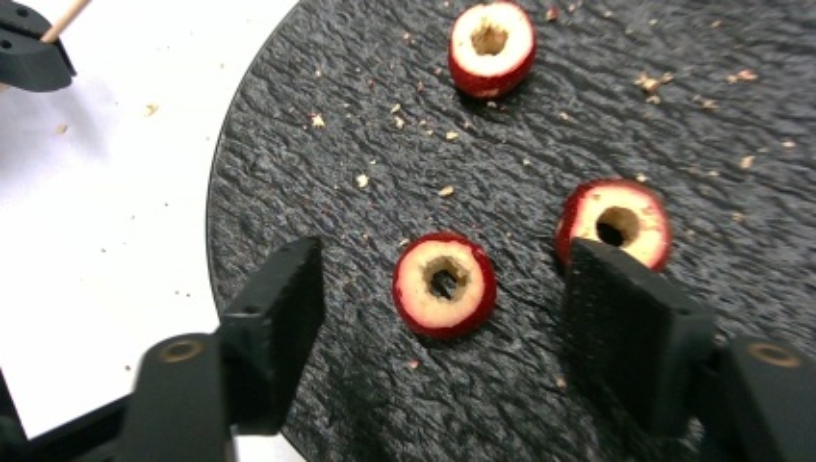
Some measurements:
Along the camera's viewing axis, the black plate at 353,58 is 15.8 centimetres out.
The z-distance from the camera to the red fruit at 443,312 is 11.5 centimetres.
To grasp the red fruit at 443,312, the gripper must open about 2.9 centimetres.
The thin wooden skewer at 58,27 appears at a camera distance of 14.1 centimetres.
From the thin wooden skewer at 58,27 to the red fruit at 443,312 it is 16.0 centimetres.
